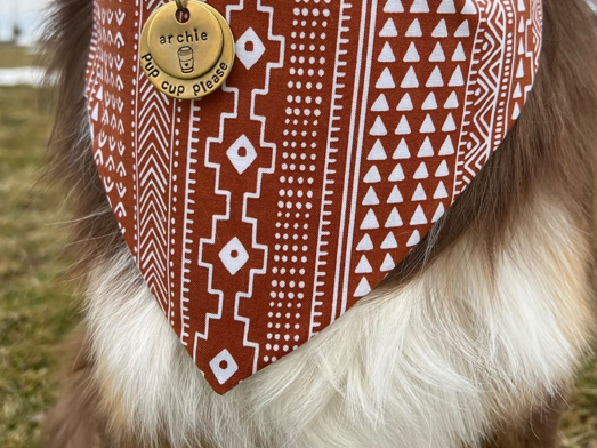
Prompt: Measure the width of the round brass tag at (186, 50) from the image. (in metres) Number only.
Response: 0.034

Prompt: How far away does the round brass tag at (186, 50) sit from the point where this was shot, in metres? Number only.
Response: 0.423

